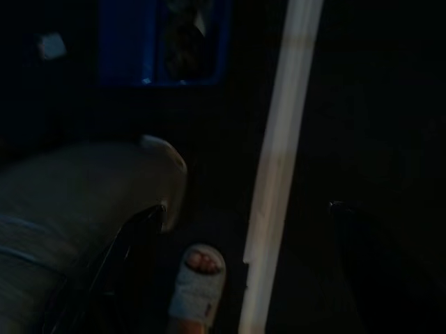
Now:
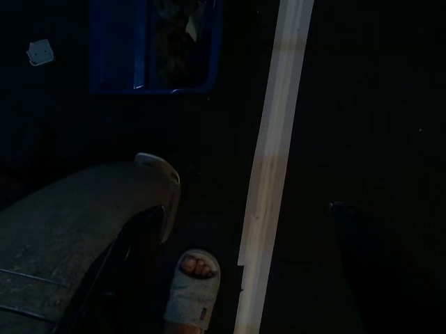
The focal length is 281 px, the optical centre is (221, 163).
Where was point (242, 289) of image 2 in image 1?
[247, 287]
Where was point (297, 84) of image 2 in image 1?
[306, 80]
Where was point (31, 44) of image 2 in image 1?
[43, 37]
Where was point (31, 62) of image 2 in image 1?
[42, 55]
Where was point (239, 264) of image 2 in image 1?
[244, 261]
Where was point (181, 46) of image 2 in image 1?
[189, 41]
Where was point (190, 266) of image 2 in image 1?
[195, 261]
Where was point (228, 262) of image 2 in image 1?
[234, 259]
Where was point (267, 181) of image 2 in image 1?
[274, 178]
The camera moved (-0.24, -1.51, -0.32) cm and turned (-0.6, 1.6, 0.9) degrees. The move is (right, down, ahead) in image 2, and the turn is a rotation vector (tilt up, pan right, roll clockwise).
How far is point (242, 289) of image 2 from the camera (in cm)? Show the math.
In image 1: (247, 287)
Lens distortion: small
Corrected for the turn = (247, 287) rotated by (0.6, -1.6, -0.9) degrees = (241, 283)
Shift in y = 283 - 289 = -6 px, too small to triangulate
Depth by eye ≈ 61.7 cm
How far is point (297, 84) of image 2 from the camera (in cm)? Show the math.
In image 1: (306, 80)
Lens distortion: small
Corrected for the turn = (306, 80) rotated by (0.6, -1.6, -0.9) degrees = (296, 76)
Shift in y = 76 - 84 = -8 px, too small to triangulate
Depth by eye ≈ 57.3 cm
